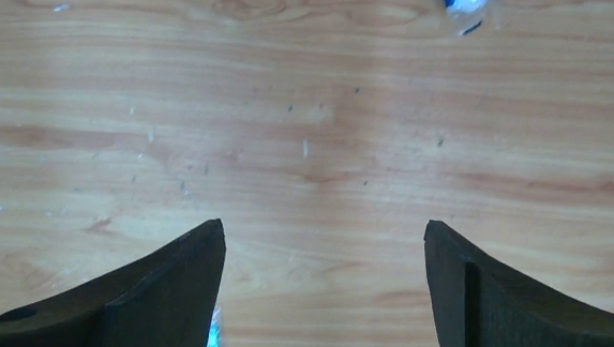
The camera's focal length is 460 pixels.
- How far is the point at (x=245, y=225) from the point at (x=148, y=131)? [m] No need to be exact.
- 0.09m
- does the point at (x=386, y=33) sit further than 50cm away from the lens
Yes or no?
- no
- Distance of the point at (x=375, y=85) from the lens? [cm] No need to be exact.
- 30cm
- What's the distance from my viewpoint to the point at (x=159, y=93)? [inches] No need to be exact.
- 12in
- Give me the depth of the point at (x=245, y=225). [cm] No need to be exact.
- 33cm
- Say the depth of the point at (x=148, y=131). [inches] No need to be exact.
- 13in
